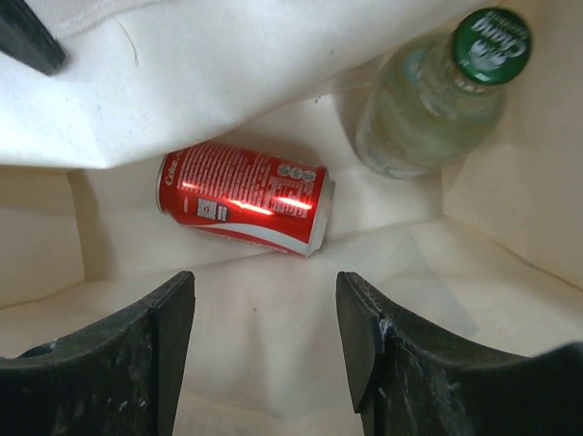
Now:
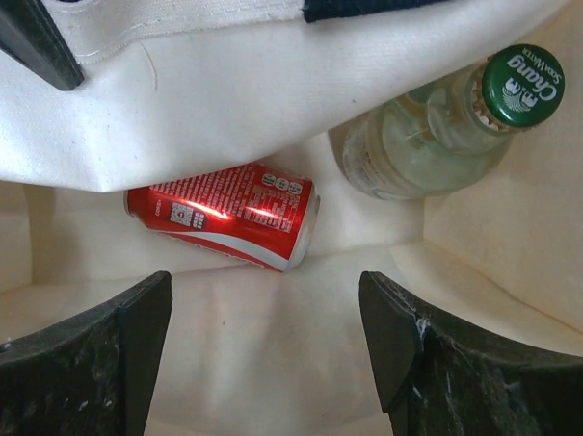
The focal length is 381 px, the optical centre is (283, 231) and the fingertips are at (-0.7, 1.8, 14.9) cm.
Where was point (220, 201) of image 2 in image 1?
[240, 194]
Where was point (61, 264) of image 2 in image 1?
[108, 260]
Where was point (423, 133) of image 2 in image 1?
[414, 103]
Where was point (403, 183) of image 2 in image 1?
[406, 156]
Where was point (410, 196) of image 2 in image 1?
[418, 171]
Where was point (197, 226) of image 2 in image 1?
[221, 219]
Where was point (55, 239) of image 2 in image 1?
[101, 238]
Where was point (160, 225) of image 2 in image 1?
[189, 220]
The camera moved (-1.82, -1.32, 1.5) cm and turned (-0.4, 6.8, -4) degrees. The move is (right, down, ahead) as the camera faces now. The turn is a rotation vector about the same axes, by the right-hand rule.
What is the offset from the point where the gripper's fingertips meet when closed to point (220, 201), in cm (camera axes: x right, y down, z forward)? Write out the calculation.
Match in image 1: (240, 194)
Lens distortion: small
Without the rotation = (240, 194) rotated by (0.4, -6.8, 4) degrees = (196, 186)
Shift in x = 196 - 220 = -24 px
Pixels from centre = 196 - 283 = -87 px
Depth = (focal length × move right - pixels from centre × move ahead) / shift = (381 × (-1.82) - (-87) × 1.5) / (-24) = (-693.42 - (-130.5)) / (-24) = -562.92 / (-24) = 23.5 cm
Right of the camera = (x - centre x) × depth / focal length = (220 - 283) × 23.5 / 381 = -3.9 cm
Down from the camera = (y - centre y) × depth / focal length = (201 - 231) × 23.5 / 381 = -1.9 cm
Offset = (right, down, depth) - fingertips = (-3.9, -1.9, 23.5) - (-0.7, 1.8, 14.9) = (-3.2, -3.7, 8.6) cm
Between the fingers? no
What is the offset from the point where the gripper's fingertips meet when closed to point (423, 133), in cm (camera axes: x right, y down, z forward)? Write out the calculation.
Match in image 1: (414, 103)
Lens distortion: small
Without the rotation = (414, 103) rotated by (0.4, -6.8, 4) degrees = (374, 112)
Shift in x = 374 - 423 = -49 px
Pixels from centre = 374 - 283 = 91 px
Depth = (focal length × move right - pixels from centre × move ahead) / shift = (381 × (-1.82) - 91 × 1.5) / (-49) = (-693.42 - 136.5) / (-49) = -829.92 / (-49) = 16.9 cm
Right of the camera = (x - centre x) × depth / focal length = (423 - 283) × 16.9 / 381 = 6.2 cm
Down from the camera = (y - centre y) × depth / focal length = (133 - 231) × 16.9 / 381 = -4.3 cm
Offset = (right, down, depth) - fingertips = (6.2, -4.3, 16.9) - (-0.7, 1.8, 14.9) = (6.9, -6.1, 2.0) cm
Between the fingers? no
